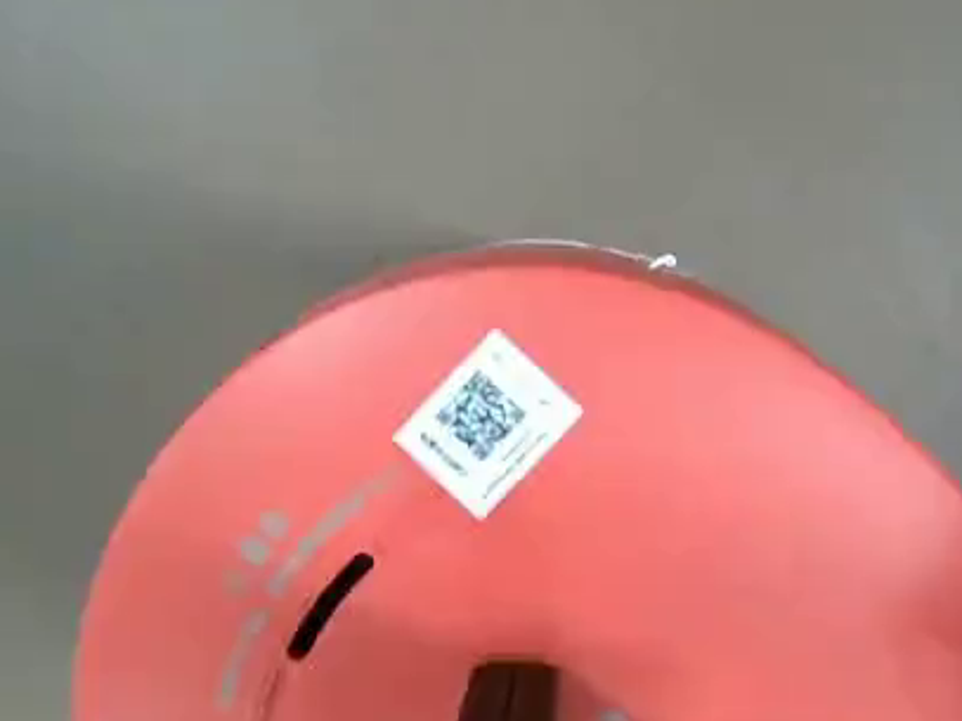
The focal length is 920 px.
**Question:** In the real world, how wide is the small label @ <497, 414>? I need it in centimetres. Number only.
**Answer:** 2.6

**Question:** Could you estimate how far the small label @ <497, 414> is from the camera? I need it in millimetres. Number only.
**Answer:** 152

